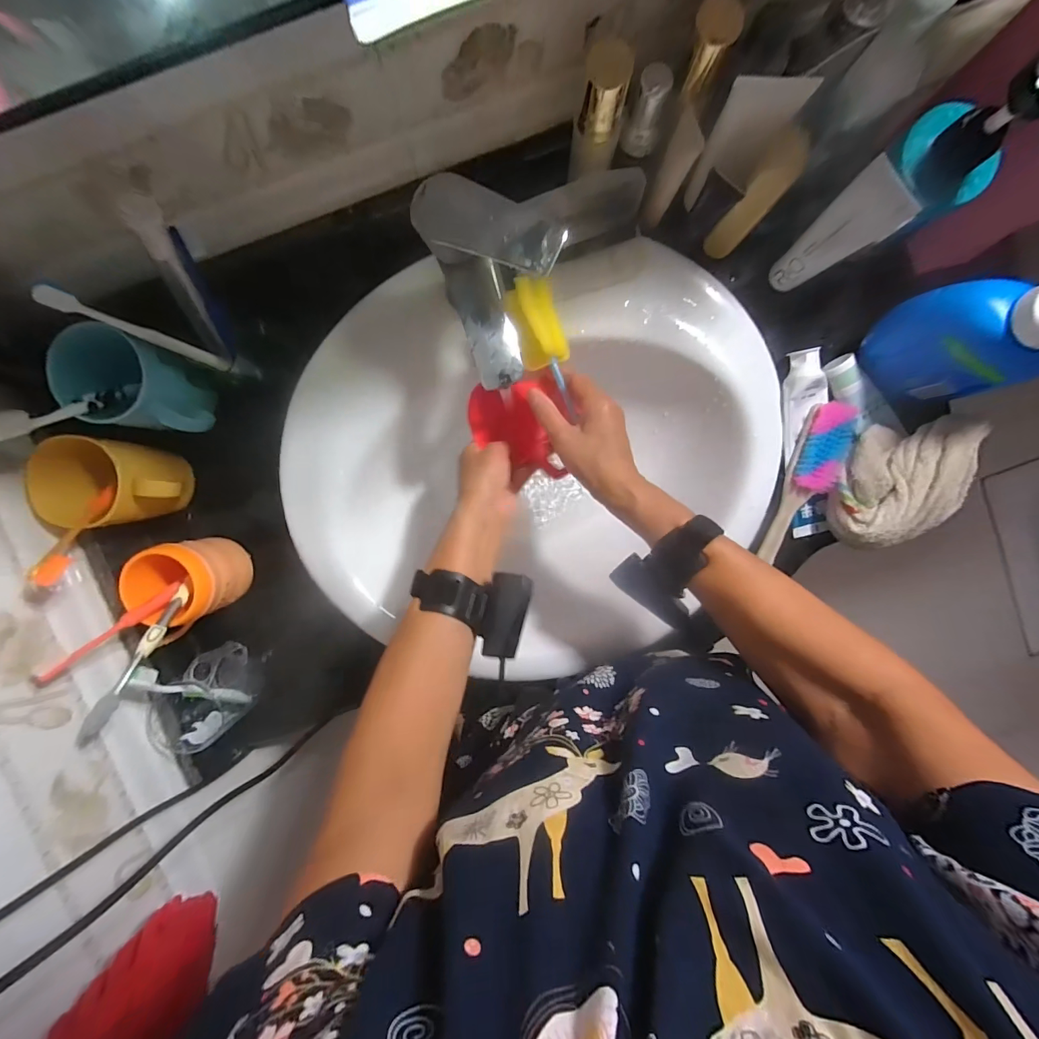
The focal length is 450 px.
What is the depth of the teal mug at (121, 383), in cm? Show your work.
Edge pixels: (47, 351), (214, 424)
Actual size ≈ 17.0 cm
Size in pixels = √((214 − 47)² + (424 − 351)²) = 182 px
Distance = focal length × actual size ÷ size in pixels = 450 × 17.0 ÷ 182 = 42.0 cm
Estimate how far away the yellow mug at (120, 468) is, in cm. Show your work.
Edge pixels: (24, 490), (192, 469)
Actual size ≈ 16.7 cm
Size in pixels = √((192 − 24)² + (490 − 469)²) = 169 px
Distance = focal length × actual size ÷ size in pixels = 450 × 16.7 ÷ 169 = 44.5 cm
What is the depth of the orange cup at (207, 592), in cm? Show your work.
Edge pixels: (127, 611), (236, 541)
Actual size ≈ 13.2 cm
Size in pixels = √((236 − 127)² + (611 − 541)²) = 130 px
Distance = focal length × actual size ÷ size in pixels = 450 × 13.2 ÷ 130 = 45.7 cm
